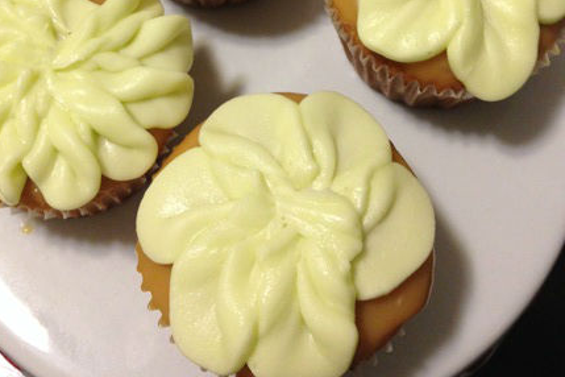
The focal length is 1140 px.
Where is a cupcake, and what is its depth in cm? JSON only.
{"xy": [285, 240], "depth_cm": 26.2}
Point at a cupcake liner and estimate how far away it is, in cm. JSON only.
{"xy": [246, 375], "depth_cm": 26.6}
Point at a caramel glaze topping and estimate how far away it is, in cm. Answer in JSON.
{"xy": [366, 311], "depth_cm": 26.3}
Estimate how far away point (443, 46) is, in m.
0.287
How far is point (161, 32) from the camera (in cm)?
29.6
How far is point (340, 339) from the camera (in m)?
0.256
